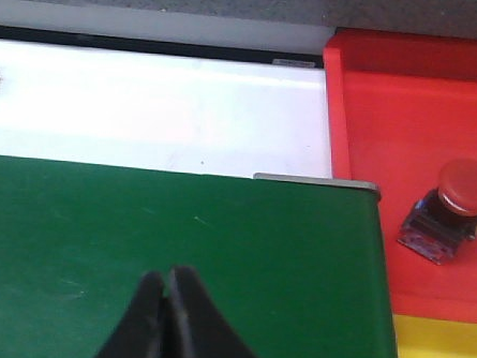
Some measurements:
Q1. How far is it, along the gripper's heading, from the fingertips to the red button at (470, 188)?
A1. Still 0.203 m.

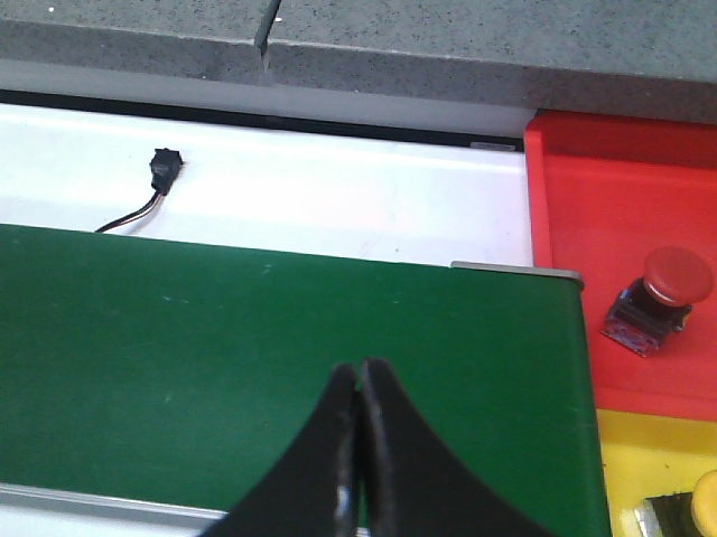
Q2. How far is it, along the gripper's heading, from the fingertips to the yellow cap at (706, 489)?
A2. Still 0.108 m.

